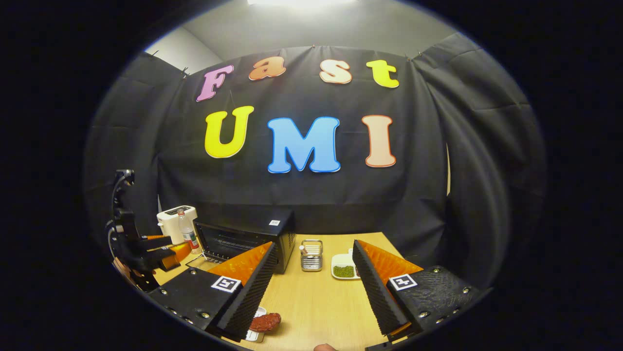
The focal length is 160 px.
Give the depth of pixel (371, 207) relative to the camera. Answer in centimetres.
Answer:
71.1 cm
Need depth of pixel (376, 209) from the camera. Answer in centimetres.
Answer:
70.9 cm
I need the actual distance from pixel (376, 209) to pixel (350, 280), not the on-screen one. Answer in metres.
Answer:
0.426 m
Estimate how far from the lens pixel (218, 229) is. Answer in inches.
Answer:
16.3 in
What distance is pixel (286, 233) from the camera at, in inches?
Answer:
19.0 in
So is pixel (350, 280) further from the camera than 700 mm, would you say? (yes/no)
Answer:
No
